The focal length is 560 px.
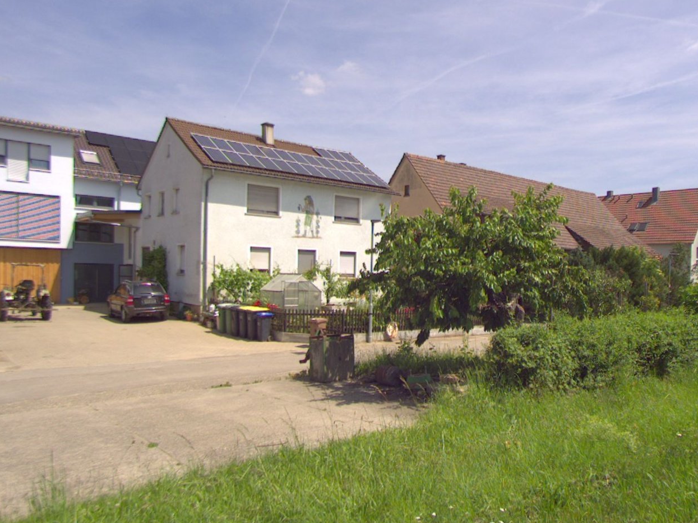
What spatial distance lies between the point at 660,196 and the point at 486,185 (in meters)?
30.6

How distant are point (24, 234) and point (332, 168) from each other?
55.1 feet

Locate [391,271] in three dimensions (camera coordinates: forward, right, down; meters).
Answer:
(9.68, 0.75, 0.18)

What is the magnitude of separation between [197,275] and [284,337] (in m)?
7.79

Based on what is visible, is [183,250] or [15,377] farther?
[183,250]

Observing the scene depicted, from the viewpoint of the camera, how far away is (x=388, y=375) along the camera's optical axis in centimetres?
1068

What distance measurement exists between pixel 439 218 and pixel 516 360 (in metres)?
2.69

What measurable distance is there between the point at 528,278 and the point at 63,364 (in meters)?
11.4

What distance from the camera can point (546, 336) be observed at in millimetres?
8214

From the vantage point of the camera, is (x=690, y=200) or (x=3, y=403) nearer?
(x=3, y=403)

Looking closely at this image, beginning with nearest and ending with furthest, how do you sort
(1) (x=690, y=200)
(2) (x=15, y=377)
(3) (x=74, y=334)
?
(2) (x=15, y=377)
(3) (x=74, y=334)
(1) (x=690, y=200)

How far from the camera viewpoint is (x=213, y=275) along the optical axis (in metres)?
24.1

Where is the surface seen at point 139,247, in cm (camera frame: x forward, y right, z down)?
(3190, -1142, -72)

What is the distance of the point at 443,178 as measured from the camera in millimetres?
38361

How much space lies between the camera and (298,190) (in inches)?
1089

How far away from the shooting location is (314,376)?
38.4 feet

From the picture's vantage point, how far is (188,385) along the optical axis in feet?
37.3

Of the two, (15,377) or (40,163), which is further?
(40,163)

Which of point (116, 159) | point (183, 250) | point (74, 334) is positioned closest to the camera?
point (74, 334)

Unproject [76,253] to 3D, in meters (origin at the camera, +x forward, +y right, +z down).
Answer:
(33.40, -15.40, -0.40)

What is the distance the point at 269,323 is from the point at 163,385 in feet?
26.1

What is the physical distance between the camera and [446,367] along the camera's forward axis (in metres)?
10.8

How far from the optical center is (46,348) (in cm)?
1695
